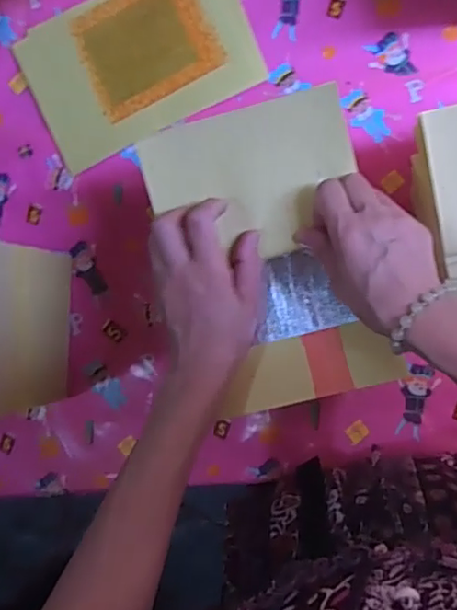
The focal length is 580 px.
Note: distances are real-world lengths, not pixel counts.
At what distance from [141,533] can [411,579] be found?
7.16 inches

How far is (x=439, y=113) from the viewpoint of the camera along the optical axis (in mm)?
416

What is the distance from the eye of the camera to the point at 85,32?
2.058 feet

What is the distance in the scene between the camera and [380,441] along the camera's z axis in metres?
0.593

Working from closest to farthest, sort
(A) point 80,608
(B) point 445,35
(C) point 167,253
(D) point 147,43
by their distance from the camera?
(A) point 80,608, (C) point 167,253, (B) point 445,35, (D) point 147,43

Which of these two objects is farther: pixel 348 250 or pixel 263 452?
pixel 263 452

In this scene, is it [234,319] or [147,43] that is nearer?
[234,319]

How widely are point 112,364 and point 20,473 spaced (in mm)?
165

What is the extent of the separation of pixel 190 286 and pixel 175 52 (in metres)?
0.314

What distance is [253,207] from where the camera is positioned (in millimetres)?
460

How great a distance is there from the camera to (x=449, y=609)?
0.280 m

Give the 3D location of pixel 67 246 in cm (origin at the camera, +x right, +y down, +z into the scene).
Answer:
(-17.5, -6.6, 66.0)

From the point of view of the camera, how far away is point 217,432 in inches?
25.01

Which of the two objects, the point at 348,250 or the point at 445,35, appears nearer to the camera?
the point at 348,250

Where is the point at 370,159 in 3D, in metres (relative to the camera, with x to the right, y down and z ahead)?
(0.146, -0.150, 0.582)

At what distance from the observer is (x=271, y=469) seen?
62.1cm

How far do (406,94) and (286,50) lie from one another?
134 millimetres

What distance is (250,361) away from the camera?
47.2 centimetres

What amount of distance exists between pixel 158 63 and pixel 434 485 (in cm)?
48.9

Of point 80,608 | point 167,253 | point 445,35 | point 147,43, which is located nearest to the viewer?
point 80,608

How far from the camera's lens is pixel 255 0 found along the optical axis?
0.593 meters

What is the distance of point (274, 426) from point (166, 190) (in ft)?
0.939

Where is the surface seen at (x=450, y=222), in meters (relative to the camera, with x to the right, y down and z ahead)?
(0.174, -0.065, 0.440)
